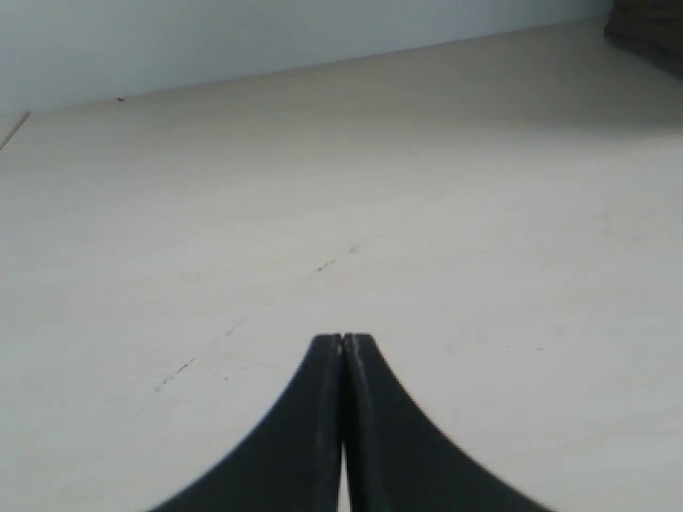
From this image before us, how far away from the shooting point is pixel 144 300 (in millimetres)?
370

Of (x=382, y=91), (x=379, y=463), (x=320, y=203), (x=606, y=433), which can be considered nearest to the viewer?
(x=379, y=463)

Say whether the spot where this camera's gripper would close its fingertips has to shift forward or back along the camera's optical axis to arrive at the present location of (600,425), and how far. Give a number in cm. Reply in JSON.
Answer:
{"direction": "forward", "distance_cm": 14.1}

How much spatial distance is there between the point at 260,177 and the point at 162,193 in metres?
0.09

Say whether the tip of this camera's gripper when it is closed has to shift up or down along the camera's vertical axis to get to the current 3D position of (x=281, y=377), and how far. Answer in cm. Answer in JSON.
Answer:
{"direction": "down", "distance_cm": 5.2}

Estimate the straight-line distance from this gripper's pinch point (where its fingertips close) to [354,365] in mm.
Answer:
22

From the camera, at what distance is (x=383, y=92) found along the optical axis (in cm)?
59.0

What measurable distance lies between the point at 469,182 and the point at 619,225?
115mm

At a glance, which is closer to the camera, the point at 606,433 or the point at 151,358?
the point at 606,433

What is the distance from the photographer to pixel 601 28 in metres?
0.66

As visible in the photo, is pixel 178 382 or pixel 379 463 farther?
pixel 178 382

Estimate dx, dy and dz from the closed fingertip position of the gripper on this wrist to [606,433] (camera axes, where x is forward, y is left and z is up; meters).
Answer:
(0.137, -0.127, -0.065)

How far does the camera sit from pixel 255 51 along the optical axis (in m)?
0.65

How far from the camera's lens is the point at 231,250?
40.3 cm

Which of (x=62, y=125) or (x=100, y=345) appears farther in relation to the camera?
(x=62, y=125)

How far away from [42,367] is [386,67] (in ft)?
1.60

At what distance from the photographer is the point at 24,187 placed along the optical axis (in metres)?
0.51

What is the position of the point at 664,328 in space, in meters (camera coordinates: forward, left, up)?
(0.300, -0.184, -0.054)

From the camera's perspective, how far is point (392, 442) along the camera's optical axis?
0.07m

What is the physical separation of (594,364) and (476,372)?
63 millimetres

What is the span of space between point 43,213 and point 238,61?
0.30 m

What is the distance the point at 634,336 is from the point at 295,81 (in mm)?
475

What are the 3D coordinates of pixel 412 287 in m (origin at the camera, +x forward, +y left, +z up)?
(0.349, -0.049, -0.037)

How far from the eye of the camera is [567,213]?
0.39 m

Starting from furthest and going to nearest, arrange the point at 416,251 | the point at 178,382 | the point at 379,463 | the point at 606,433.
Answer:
1. the point at 416,251
2. the point at 178,382
3. the point at 606,433
4. the point at 379,463

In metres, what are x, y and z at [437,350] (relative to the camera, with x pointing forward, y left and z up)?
(0.307, -0.057, -0.069)

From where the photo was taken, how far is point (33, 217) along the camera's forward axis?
0.47 meters
